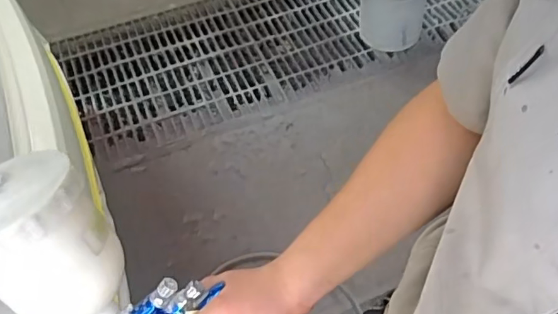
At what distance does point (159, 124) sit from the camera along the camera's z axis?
6.194ft

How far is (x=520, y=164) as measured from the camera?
247 mm

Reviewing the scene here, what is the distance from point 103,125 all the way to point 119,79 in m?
0.262

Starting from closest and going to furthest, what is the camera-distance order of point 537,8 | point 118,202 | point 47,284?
point 537,8, point 47,284, point 118,202

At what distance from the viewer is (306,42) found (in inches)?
84.41

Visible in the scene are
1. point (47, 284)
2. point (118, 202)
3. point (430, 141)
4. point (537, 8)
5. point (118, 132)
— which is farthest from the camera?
point (118, 132)

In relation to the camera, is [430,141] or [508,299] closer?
[508,299]

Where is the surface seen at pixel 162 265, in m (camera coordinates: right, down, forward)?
(-0.341, 0.321, 1.472)

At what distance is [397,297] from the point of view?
35.0cm

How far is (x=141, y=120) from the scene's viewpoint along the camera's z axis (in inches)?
75.14

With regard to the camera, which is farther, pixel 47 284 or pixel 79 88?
pixel 79 88

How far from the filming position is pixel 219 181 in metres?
1.697

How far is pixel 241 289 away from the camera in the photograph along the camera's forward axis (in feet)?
1.415

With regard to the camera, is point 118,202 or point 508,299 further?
point 118,202

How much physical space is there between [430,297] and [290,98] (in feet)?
5.590

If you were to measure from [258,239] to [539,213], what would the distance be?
4.518 feet

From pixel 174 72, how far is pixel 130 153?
44.6 centimetres

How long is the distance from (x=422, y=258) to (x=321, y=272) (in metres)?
0.103

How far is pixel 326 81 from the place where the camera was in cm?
196.9

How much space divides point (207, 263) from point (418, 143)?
3.833 ft

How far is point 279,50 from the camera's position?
2.151 m

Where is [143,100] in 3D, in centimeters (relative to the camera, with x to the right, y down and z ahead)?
(-51.4, -21.3, 196.5)

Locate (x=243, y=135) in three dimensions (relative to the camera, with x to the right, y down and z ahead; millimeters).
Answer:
(-126, -75, 1817)
